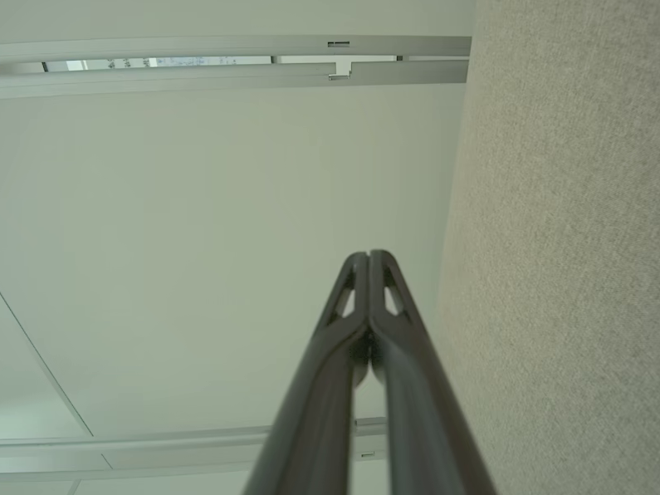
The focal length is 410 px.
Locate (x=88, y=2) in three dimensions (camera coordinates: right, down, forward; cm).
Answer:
(-36.5, -37.1, 61.0)

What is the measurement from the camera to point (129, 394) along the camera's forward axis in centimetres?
113.2

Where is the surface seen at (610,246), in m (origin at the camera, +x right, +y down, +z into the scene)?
(0.131, 0.000, 0.181)

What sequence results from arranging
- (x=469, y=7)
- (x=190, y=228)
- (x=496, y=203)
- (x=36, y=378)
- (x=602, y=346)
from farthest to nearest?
(x=36, y=378) > (x=190, y=228) > (x=469, y=7) > (x=496, y=203) > (x=602, y=346)

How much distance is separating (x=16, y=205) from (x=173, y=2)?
50.6 centimetres

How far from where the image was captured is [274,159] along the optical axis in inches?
29.78

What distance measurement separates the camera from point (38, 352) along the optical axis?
1.044 m

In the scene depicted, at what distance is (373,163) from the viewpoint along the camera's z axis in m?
0.758

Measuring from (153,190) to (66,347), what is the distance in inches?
20.79

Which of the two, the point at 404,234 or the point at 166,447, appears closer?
the point at 404,234

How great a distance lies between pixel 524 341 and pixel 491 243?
0.266ft

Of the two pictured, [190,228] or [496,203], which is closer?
[496,203]

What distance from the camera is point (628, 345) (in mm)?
176

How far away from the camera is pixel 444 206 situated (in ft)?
2.641

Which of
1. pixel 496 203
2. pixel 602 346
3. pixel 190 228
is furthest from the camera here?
pixel 190 228

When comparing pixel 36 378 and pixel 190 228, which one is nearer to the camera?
pixel 190 228

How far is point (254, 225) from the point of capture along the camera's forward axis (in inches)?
32.89

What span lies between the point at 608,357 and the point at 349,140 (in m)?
0.607

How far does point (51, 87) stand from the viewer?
2.195ft

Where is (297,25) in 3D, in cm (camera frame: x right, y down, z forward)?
(-5.1, -35.0, 63.1)

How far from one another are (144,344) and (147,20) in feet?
2.392

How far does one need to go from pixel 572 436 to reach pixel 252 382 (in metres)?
0.969

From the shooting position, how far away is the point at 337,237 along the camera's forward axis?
0.848 metres
